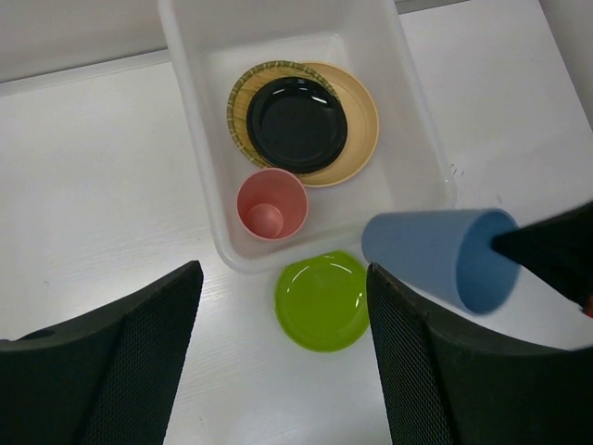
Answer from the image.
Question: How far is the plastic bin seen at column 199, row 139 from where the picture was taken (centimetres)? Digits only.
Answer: 43.3

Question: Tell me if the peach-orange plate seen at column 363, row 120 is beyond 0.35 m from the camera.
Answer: Yes.

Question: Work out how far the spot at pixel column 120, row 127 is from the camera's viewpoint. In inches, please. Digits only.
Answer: 21.3

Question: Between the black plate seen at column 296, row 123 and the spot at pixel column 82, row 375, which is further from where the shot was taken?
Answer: black plate seen at column 296, row 123

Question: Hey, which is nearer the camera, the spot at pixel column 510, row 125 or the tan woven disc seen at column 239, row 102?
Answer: tan woven disc seen at column 239, row 102

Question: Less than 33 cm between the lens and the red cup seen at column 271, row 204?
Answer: No.

